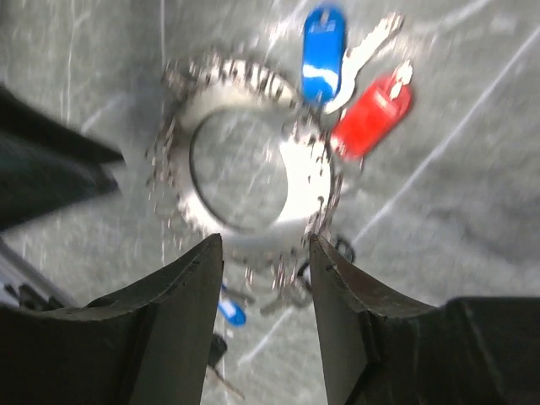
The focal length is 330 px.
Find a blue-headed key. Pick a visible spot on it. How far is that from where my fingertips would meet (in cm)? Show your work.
Where the fingertips would meet: pixel (264, 242), depth ≈ 14.9 cm
Blue-headed key: pixel (325, 27), depth ≈ 16.5 cm
Ahead = object depth − fingertip depth = 16.5 − 14.9 = 1.6 cm
Right of the fingertips ≈ 3.0 cm
Down from the fingertips ≈ -10.5 cm
Straight-line distance = √(ahead² + right² + down²) = √(1.6² + 3.0² + (-10.5)²) = 11.0 cm
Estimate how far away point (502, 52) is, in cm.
13.4
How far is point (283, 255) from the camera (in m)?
0.23
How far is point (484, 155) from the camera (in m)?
0.15
